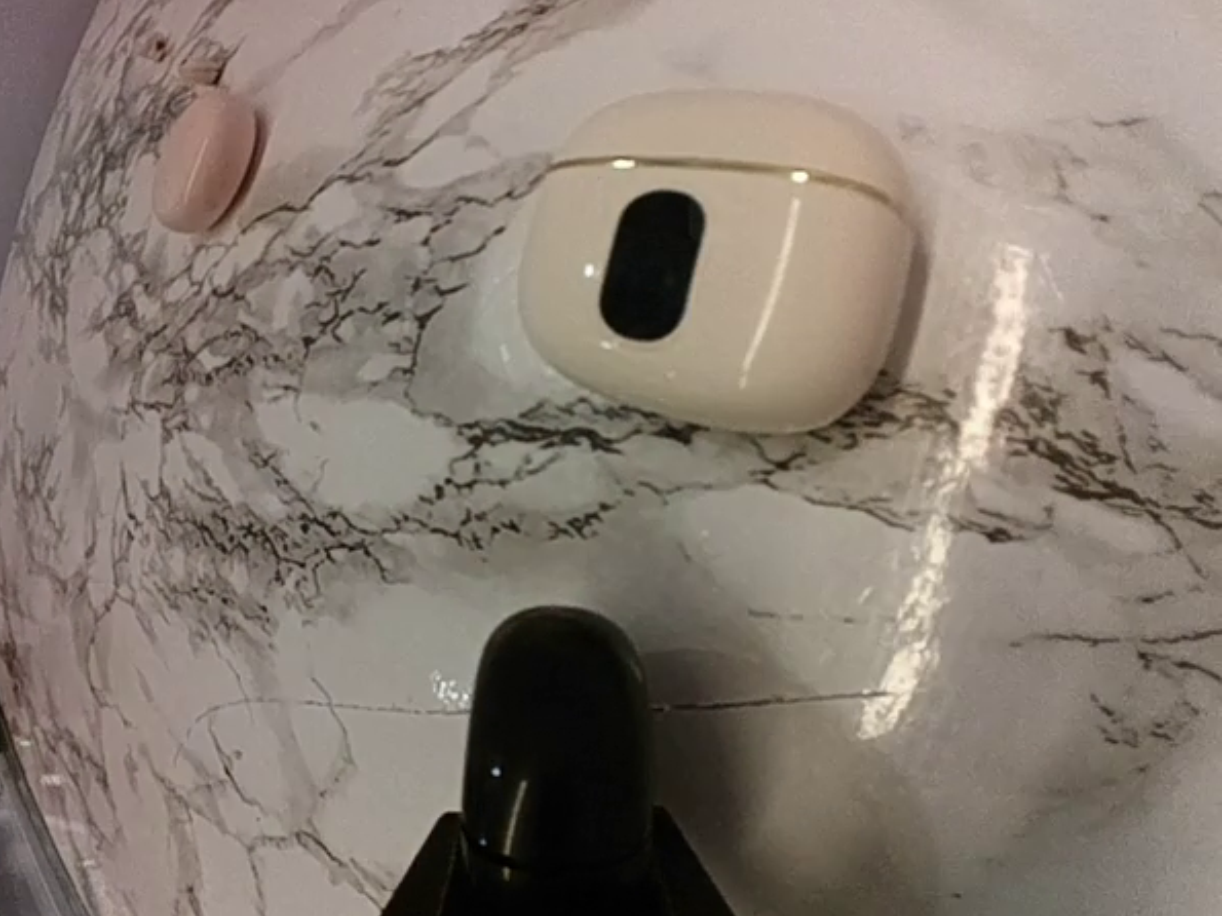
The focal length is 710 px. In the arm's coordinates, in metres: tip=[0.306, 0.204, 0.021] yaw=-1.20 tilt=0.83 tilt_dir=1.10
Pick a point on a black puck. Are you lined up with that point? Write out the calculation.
Black puck: pixel (557, 787)
Spot straight below the gripper: (604, 816)
Gap right in the image ~ 0.016 m (as if seen from straight overhead; perspective puts the point's pixel left of the landing spot)
Gap up in the image ~ 0.016 m
Image right, in the arm's axes = (cos(yaw), sin(yaw)) = (cos(-1.20), sin(-1.20)) = (0.362, -0.932)
Image up, in the arm's axes = (-sin(yaw), cos(yaw)) = (0.932, 0.362)
Move = gap right * image right + gap up * image up = 0.016 * (0.362, -0.932) + 0.016 * (0.932, 0.362) = (0.021, -0.009) m
Goal = tip + move = (0.306, 0.204) + (0.021, -0.009) = (0.327, 0.195) m
Length of the move = sqrt(0.021**2 + (-0.009)**2) = 0.023 m
Lined up (within 0.02 m)? 0.023 >= 0.02, so no
